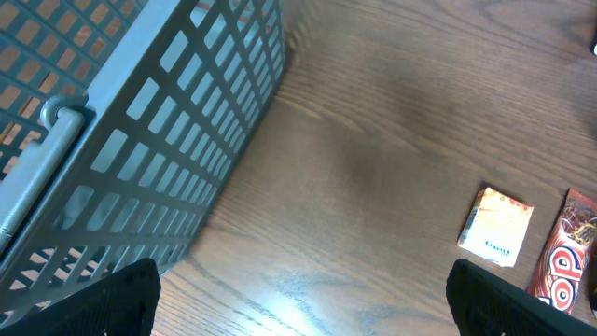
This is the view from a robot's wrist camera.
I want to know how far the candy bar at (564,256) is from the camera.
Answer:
Around 12.7 inches.
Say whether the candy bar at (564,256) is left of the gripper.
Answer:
No.
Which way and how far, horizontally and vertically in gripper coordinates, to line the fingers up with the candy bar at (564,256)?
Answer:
11.2 inches to the right, 6.1 inches down.
